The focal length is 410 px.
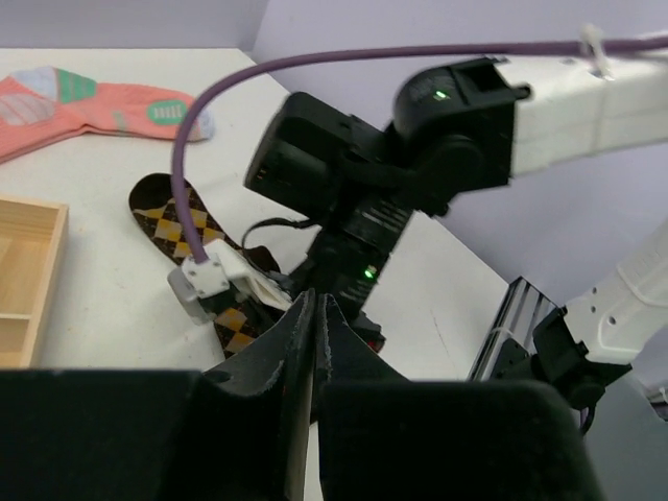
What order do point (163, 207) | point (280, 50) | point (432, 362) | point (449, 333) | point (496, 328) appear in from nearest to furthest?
point (163, 207) < point (432, 362) < point (449, 333) < point (496, 328) < point (280, 50)

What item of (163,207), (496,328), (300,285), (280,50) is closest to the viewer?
(300,285)

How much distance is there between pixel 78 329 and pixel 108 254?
0.276 ft

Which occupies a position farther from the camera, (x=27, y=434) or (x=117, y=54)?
(x=117, y=54)

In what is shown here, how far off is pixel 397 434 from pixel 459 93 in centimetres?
23.3

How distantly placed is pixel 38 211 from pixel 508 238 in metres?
0.681

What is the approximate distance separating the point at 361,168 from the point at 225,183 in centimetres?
32.8

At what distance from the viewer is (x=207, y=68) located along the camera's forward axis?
0.706 metres

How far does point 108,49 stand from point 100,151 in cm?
24.4

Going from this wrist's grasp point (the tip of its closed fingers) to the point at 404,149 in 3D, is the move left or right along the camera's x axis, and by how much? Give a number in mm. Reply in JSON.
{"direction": "right", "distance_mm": 48}

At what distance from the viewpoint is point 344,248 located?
0.921 feet

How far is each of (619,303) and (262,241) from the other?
0.377 meters

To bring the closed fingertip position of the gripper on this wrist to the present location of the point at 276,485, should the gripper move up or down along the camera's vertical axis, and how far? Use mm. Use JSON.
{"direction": "down", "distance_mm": 22}

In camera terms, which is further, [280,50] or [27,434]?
[280,50]

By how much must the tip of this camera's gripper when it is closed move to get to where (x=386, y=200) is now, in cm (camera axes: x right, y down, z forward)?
(4.2, -5.2, 12.1)

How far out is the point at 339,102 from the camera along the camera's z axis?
0.791 metres

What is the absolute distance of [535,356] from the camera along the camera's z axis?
1.576 feet

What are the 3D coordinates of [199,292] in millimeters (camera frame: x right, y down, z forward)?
(-78, 23, 239)

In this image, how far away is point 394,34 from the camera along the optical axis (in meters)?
0.691

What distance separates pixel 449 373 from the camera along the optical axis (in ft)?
1.648

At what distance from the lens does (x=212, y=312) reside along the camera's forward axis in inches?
9.82

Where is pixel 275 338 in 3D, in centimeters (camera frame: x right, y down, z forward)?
(-1.4, 2.1, 9.9)

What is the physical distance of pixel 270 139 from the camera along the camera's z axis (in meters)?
0.249

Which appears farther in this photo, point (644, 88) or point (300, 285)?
point (300, 285)

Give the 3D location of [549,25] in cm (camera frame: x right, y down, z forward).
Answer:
(30.9, -32.4, 57.4)

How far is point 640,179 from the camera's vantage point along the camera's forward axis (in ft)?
1.932

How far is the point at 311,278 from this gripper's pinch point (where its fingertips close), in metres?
0.141
